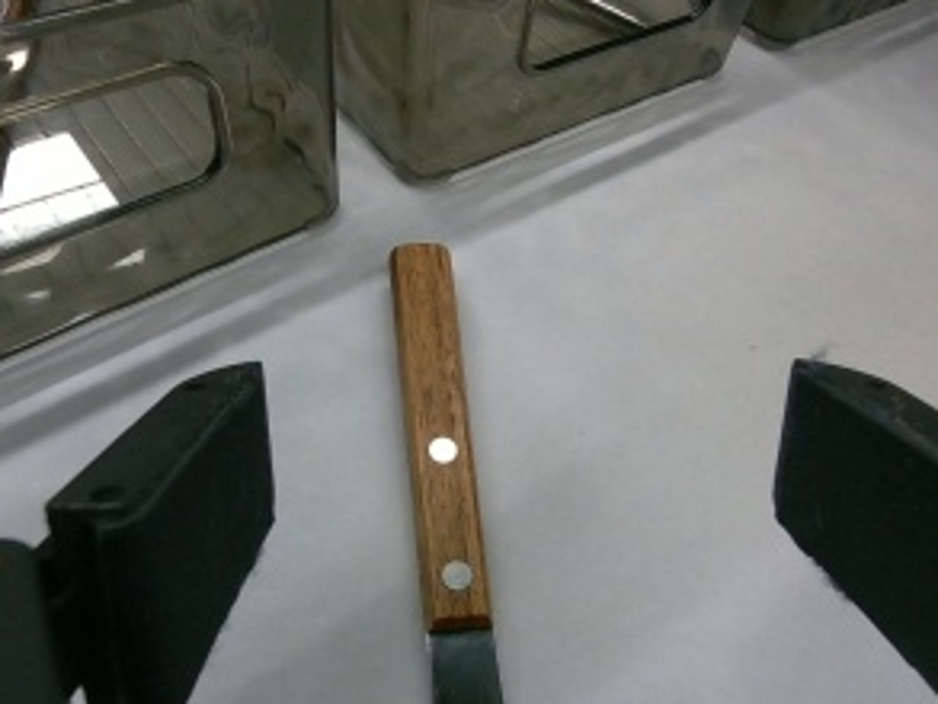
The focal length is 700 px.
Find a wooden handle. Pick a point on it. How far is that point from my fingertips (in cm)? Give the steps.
Where the fingertips would meet: at (529, 398), depth ~ 11.4 cm
Wooden handle: at (452, 574), depth ~ 13.8 cm
Ahead = object depth - fingertip depth = 13.8 - 11.4 = 2.4 cm
Right of the fingertips ~ -1.3 cm
Down from the fingertips ~ 3.6 cm
Total distance = sqrt(ahead**2 + right**2 + down**2) = sqrt(2.4**2 + (-1.3)**2 + 3.6**2) = 4.5 cm
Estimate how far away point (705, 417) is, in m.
0.178
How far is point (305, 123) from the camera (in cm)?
17.3
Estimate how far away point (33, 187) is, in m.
0.198
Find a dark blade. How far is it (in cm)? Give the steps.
Position in the image: (469, 699)
Edge pixels: (438, 688), (498, 681)
Size in pixels = sqrt((498 - 438)**2 + (688 - 681)**2) = 60 px
Real size ~ 1.2 cm
Depth = focal length * real size / size in pixels = 700 * 1.2 / 60 = 14.0 cm
